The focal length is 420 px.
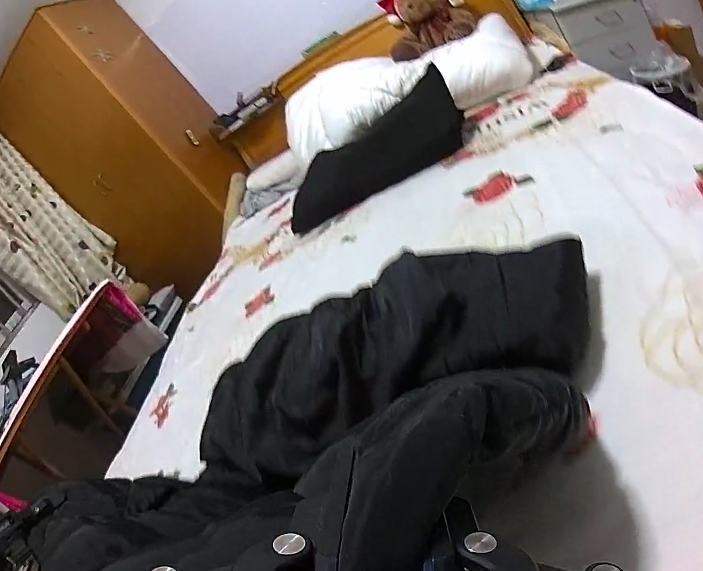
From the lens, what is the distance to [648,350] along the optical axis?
0.933 ft

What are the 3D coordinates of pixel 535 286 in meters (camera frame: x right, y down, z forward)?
(0.161, -0.004, 0.338)

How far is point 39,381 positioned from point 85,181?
1161mm

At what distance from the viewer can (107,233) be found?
1813 millimetres

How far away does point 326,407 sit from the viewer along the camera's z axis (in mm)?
362

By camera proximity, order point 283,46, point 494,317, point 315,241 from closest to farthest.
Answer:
point 494,317 < point 315,241 < point 283,46

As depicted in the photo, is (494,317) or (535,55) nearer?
(494,317)

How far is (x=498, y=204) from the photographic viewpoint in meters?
0.64

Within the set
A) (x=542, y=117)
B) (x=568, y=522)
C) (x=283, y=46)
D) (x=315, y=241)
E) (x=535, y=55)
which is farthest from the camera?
(x=283, y=46)

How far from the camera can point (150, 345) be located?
1.33 meters

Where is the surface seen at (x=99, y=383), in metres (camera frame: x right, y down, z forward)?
(-0.993, 0.332, 1.361)

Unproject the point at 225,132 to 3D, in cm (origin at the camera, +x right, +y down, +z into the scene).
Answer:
(-59.9, -75.0, 182.2)

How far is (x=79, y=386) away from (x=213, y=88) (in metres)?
1.52

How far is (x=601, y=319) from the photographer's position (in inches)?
13.69

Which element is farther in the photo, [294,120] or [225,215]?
[225,215]

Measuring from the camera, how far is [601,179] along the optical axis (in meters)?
0.53

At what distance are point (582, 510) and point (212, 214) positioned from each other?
1.73 metres

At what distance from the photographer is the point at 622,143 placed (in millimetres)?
563

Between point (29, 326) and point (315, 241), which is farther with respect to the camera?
point (29, 326)

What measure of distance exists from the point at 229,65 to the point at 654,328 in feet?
6.79

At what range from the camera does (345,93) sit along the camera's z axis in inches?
49.40

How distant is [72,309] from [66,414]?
491 millimetres

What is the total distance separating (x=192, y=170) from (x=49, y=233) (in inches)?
31.43
